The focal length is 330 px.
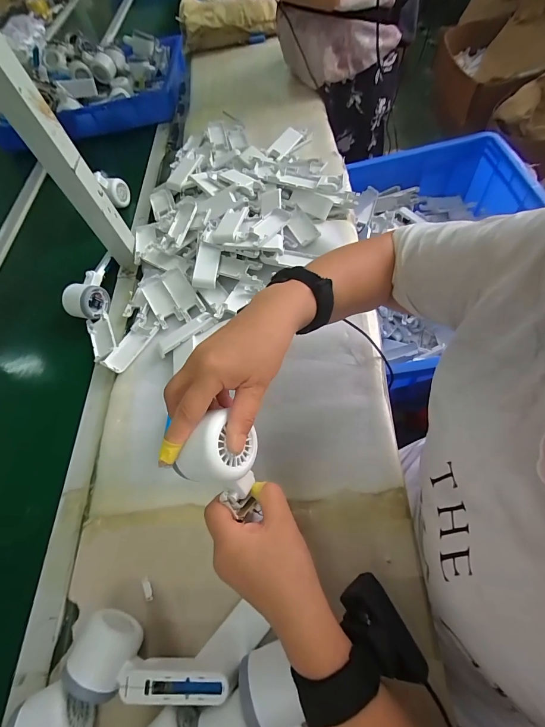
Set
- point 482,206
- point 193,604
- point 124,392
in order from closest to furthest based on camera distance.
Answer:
point 193,604 < point 124,392 < point 482,206

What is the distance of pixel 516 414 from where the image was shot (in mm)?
243

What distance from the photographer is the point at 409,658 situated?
0.810ft

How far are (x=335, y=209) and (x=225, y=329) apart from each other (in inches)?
17.38

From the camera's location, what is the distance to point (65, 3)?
1.378 metres

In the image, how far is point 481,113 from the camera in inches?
54.24

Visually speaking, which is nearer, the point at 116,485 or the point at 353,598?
the point at 353,598

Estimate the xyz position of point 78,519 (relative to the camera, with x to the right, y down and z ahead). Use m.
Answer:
(-0.249, 0.199, 0.424)

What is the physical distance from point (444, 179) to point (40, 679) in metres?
1.079

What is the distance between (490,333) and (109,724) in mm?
523

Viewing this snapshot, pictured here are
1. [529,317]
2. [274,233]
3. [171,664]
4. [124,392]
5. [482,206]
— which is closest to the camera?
[529,317]

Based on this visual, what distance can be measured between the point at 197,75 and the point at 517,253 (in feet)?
3.566

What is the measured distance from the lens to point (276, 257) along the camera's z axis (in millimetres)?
552

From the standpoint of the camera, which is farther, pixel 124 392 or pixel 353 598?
pixel 124 392

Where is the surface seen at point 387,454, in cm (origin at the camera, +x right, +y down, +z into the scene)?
(14.2, 11.2, 41.0)

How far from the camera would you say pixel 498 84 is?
4.225 ft

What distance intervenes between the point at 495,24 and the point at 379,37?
1.282 meters

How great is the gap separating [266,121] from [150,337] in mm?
634

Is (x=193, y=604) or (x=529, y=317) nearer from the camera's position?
(x=529, y=317)

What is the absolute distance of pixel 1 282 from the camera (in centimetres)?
75.5

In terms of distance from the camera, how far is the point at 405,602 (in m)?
0.338

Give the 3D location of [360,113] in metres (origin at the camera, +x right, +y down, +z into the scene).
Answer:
(0.218, -0.621, 0.821)

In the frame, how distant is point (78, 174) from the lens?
1.581 ft
